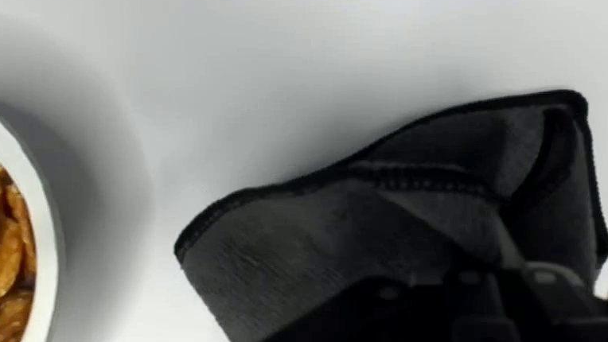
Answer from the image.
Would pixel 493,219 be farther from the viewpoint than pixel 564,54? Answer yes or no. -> no
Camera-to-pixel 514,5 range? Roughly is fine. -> 28 centimetres
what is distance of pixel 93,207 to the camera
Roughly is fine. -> 28 centimetres
